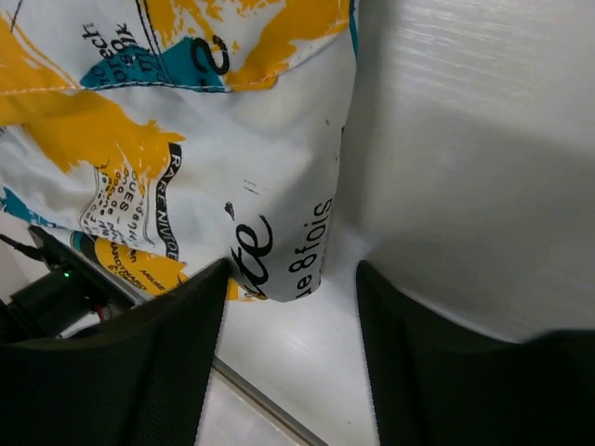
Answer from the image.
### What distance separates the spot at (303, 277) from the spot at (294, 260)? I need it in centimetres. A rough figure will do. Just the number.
1

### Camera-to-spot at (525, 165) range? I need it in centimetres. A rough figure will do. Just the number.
9

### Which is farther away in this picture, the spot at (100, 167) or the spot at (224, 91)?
spot at (100, 167)

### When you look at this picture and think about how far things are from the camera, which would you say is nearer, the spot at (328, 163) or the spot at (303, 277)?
spot at (328, 163)

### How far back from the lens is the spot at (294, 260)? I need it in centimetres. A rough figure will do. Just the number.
13

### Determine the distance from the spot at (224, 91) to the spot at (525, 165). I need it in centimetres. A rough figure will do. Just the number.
8

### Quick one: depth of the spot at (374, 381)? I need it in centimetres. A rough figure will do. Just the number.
11

